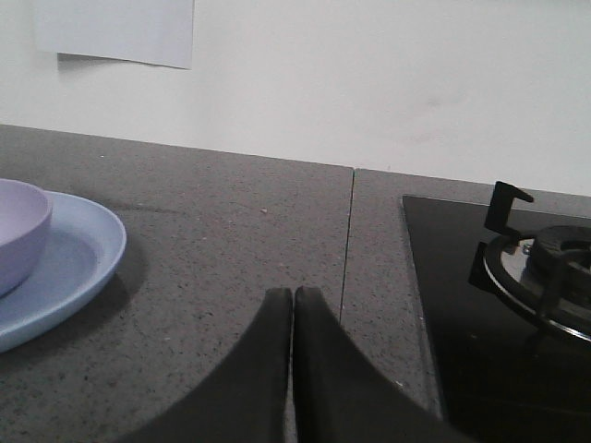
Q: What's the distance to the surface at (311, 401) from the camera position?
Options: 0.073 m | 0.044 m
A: 0.073 m
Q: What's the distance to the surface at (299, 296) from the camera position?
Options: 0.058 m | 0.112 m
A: 0.112 m
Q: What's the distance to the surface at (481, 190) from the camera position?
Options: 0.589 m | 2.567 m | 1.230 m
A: 0.589 m
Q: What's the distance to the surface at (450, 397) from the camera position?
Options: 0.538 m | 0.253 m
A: 0.253 m
